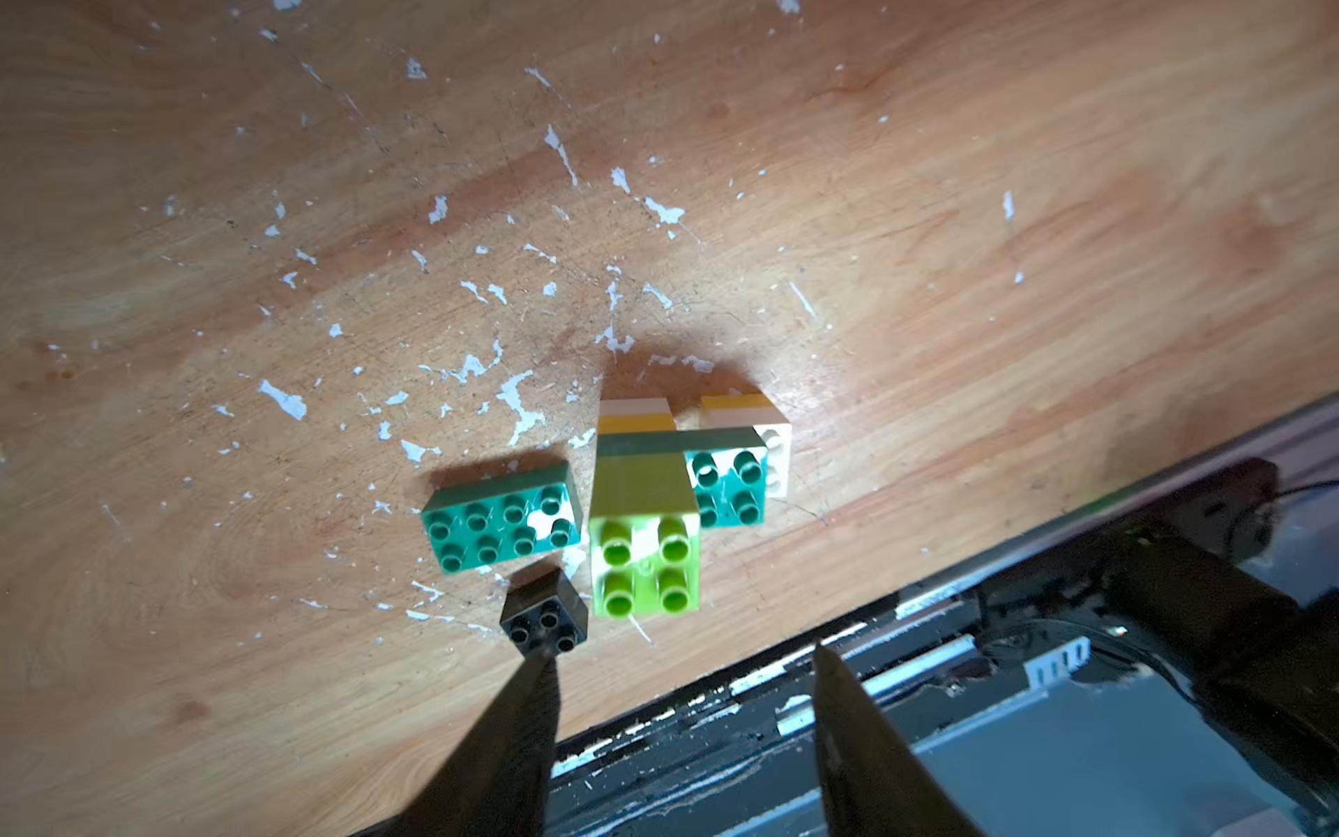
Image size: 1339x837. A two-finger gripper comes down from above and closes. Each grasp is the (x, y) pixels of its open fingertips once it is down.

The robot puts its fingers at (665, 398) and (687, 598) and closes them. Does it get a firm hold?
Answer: Yes

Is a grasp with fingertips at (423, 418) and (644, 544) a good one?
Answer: No

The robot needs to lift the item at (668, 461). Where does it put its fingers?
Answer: [[568, 480], [803, 478]]

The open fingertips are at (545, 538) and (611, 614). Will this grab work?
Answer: No

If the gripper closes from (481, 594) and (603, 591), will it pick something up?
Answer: Yes

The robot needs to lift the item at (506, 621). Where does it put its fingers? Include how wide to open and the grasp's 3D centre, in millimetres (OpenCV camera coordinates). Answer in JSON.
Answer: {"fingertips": [[482, 605], [609, 616]], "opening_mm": 64, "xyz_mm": [-67, 99, 244]}

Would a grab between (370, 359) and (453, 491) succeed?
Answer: No

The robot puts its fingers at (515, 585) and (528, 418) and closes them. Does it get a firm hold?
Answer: No

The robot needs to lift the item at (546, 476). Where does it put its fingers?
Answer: [[494, 458], [524, 559]]

